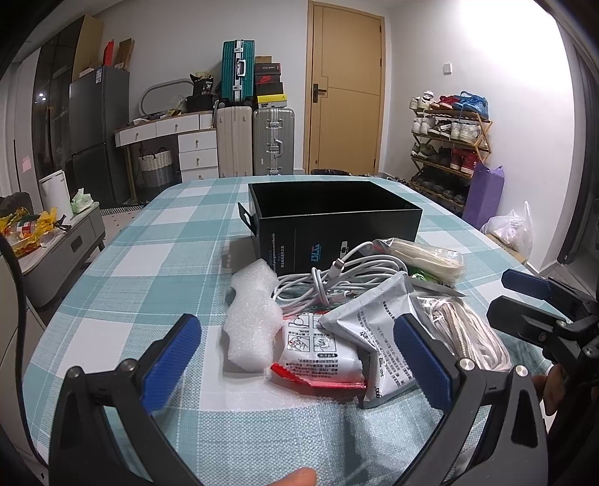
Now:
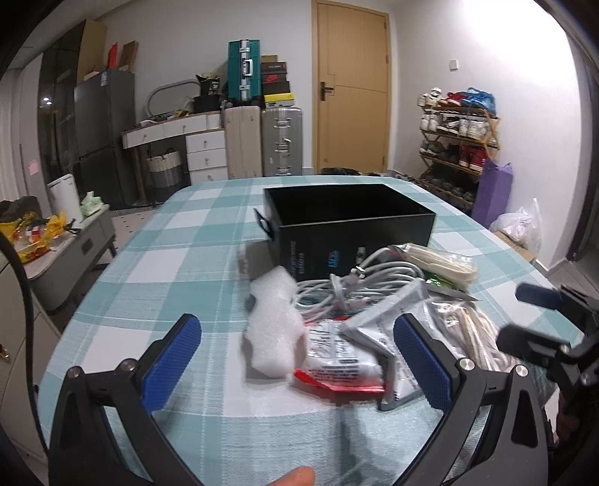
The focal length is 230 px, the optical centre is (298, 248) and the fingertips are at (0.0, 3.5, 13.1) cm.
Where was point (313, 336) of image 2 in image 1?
[292, 329]
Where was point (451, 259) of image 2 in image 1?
[436, 253]
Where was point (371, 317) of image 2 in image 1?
[352, 310]
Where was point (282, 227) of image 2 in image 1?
[262, 219]
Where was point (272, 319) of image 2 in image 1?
[250, 311]
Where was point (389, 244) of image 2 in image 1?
[373, 239]
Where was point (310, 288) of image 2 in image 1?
[292, 282]
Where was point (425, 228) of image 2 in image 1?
[411, 224]
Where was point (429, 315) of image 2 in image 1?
[414, 309]
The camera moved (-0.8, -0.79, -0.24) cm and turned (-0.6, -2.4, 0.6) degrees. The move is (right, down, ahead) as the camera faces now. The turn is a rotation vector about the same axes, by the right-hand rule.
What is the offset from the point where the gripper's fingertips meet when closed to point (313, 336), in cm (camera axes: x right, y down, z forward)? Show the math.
Match in image 1: (292, 329)
Lens distortion: too large to triangulate
Depth ≈ 15.0 cm
Right of the camera ≈ 1.1 cm
Down from the camera ≈ 6.1 cm
From the fingertips = (right, down, depth) - fingertips = (1.1, 6.1, 15.0) - (0.0, 3.5, 13.1) = (1.1, 2.6, 1.9) cm
Is that point where the fingertips would close? no
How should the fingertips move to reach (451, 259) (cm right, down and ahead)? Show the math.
Match in image 1: (436, 253)
Lens distortion: noticeable, but triangulation still works here
With the camera's turn undone = (436, 253) rotated by (0.6, 2.4, -0.6) degrees = (449, 249)
Disparity in y = 249 - 259 = -10 px
Pixels from centre = 249 - 248 = 1 px
Depth = (focal length * move down - pixels from centre * move ahead) / disparity = (230 * (-0.79) - 1 * (-0.24)) / (-10) = (-181.7 - (-0.24)) / (-10) = -181.46 / (-10) = 18.1 cm
Right of the camera ≈ 14.3 cm
Down from the camera ≈ 1.0 cm
From the fingertips = (right, down, depth) - fingertips = (14.3, 1.0, 18.1) - (0.0, 3.5, 13.1) = (14.3, -2.5, 5.0) cm
Is that point where the fingertips would close? no
